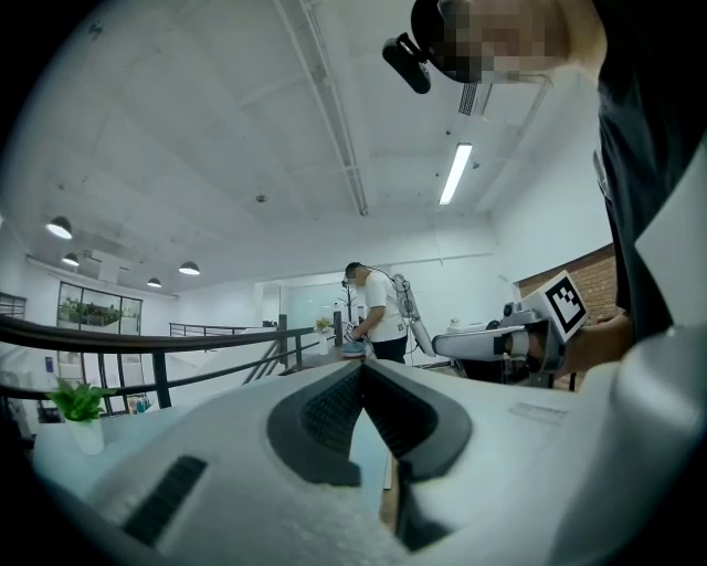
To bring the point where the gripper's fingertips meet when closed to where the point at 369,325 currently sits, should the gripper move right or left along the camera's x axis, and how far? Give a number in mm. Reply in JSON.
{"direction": "right", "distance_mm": 85}

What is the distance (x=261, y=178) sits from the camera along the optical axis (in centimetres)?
259.9

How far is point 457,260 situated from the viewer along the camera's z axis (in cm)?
334.8

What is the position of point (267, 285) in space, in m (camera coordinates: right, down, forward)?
(-2.849, 0.159, 4.802)

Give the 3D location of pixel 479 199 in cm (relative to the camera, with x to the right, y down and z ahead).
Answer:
(270.6, -183.1, 307.6)

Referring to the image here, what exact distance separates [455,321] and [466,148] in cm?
283.1

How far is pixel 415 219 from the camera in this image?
11.838 feet

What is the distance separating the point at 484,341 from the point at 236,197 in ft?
14.161

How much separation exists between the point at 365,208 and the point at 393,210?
694mm

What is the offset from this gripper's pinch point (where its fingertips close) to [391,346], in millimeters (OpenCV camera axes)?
(308, 602, 1469)

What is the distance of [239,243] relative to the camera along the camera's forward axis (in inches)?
161.32

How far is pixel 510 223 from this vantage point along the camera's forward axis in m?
2.705

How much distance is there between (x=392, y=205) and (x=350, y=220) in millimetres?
1041

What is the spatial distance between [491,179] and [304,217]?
4.247 m

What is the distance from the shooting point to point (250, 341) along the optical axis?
1.084m

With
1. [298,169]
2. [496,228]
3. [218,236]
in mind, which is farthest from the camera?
[218,236]

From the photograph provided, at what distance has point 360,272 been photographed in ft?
5.838

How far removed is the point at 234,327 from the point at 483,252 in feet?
21.420

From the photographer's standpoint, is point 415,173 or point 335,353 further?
point 415,173

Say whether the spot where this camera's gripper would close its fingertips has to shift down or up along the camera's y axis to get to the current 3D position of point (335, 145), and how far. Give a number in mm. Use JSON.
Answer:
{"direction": "up", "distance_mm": 1981}

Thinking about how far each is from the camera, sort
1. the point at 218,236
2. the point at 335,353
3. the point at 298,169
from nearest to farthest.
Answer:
the point at 335,353 < the point at 298,169 < the point at 218,236

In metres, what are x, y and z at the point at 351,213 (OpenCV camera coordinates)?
(-0.189, -1.598, 3.831)

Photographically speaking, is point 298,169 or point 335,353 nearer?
point 335,353

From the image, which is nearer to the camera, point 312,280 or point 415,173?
point 415,173

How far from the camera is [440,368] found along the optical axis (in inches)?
116.41

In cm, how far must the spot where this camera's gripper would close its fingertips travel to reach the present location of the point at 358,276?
166.5

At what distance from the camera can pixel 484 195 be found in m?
2.884
